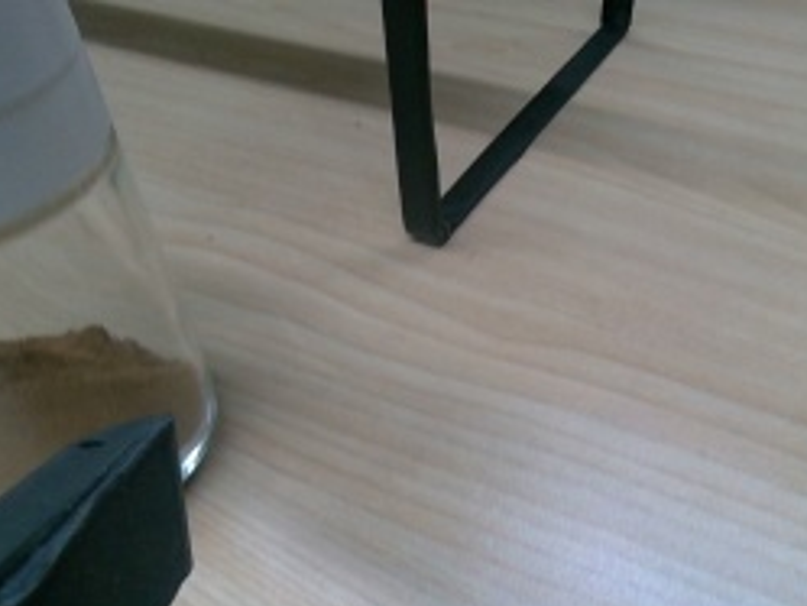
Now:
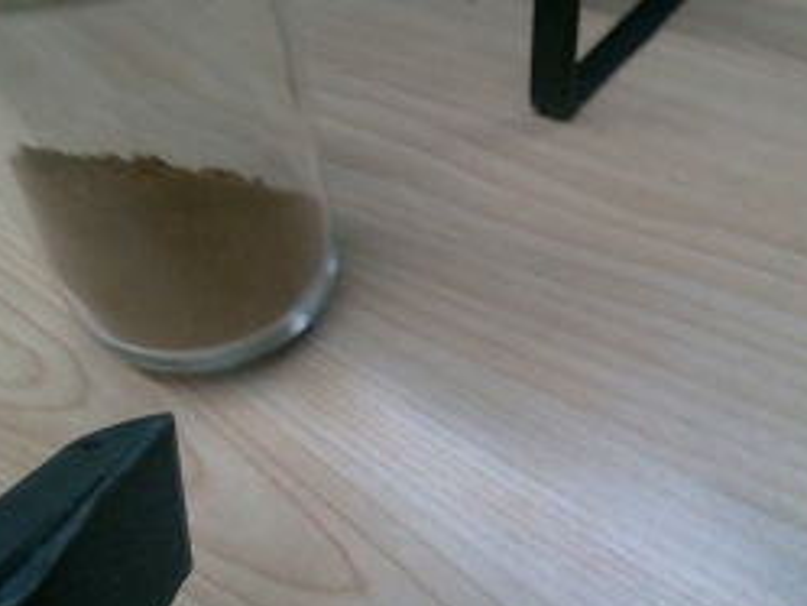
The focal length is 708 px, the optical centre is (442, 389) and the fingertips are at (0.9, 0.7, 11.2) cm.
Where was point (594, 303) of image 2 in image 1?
[457, 434]
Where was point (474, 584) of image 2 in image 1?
out of view
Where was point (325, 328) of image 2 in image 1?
[208, 476]
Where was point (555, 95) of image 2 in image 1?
[426, 222]
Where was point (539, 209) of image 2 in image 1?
[414, 337]
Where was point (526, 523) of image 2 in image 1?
out of view
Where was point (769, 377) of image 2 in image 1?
[613, 498]
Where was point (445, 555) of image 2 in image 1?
out of view
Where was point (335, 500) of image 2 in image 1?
out of view
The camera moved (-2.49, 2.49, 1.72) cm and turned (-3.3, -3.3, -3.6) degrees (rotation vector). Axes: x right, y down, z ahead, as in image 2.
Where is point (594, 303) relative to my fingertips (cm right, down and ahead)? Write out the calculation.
Same point in image 1: (457, 434)
Lens distortion: small
With the camera's turn undone = (457, 434) rotated by (3.3, 3.3, 3.6) degrees = (496, 395)
Disparity in x = 496 - 594 = -98 px
Pixels from centre = 496 - 442 = 54 px
Depth = (focal length × move right - pixels from centre × move ahead) / disparity = (708 × (-2.49) - 54 × 1.72) / (-98) = (-1762.92 - 92.88) / (-98) = -1855.8 / (-98) = 18.9 cm
Right of the camera = (x - centre x) × depth / focal length = (594 - 442) × 18.9 / 708 = 4.1 cm
Down from the camera = (y - centre y) × depth / focal length = (303 - 389) × 18.9 / 708 = -2.3 cm
From the fingertips = (right, down, depth) - fingertips = (4.1, -2.3, 18.9) - (0.9, 0.7, 11.2) = (3.2, -3.0, 7.7) cm
If I closed now, would that point be between the fingertips? no
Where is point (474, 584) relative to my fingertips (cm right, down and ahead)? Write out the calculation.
Same point in image 1: out of view, so can't triangulate
Estimated depth ≈ 14.2 cm
Right of the camera = (x - centre x) × depth / focal length = (474 - 442) × 14.2 / 708 = 0.6 cm
Down from the camera = (y - centre y) × depth / focal length = (584 - 389) × 14.2 / 708 = 3.9 cm
From the fingertips = (right, down, depth) - fingertips = (0.6, 3.9, 14.2) - (0.9, 0.7, 11.2) = (-0.3, 3.2, 3.0) cm
If I closed now, would that point be between the fingertips? no
